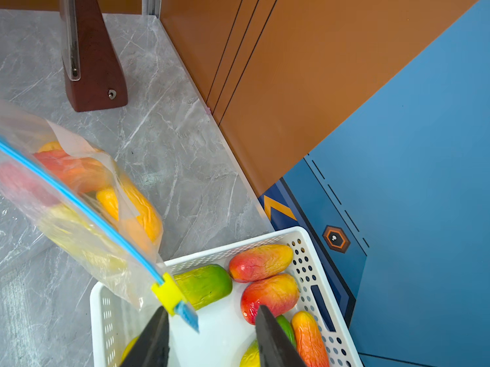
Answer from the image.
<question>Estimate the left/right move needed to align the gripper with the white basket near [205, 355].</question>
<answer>1.4 centimetres left</answer>
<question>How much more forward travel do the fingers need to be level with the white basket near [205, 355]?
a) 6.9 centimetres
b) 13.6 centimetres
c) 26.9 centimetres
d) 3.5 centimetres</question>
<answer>b</answer>
